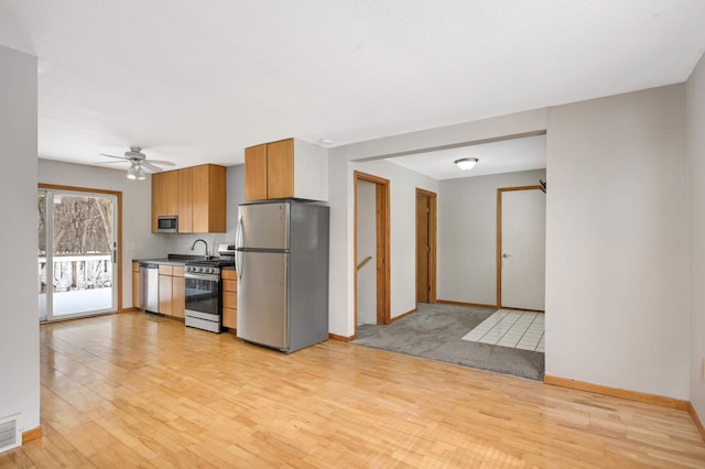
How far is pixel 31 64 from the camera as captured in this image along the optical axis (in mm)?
2207

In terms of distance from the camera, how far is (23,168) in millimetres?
2197

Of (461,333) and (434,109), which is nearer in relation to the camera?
(434,109)

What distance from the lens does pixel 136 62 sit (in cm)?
225

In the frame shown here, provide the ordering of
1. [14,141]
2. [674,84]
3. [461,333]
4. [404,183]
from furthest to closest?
1. [404,183]
2. [461,333]
3. [674,84]
4. [14,141]

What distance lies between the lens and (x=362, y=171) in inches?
178

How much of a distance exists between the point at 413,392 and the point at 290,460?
124cm

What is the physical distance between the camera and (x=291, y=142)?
404 centimetres

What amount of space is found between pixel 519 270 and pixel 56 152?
23.8 feet

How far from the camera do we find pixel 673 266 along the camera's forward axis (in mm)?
2605

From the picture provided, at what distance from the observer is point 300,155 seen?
4098 mm

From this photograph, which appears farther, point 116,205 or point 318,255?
point 116,205

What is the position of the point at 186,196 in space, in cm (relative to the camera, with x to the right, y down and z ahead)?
(-276, -63, 580)

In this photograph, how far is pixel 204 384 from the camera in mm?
3037

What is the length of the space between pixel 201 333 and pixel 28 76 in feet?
11.4

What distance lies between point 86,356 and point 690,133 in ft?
19.0

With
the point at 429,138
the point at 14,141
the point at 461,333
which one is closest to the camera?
the point at 14,141

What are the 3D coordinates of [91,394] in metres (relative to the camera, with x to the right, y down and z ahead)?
(-2.12, 1.30, 2.83)

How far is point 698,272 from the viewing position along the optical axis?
2311 mm

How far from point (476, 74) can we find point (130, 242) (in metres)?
6.10

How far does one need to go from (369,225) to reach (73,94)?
3.68 m

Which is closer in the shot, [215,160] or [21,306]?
[21,306]

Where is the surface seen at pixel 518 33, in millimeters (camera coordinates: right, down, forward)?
(924, -1120, 1941)
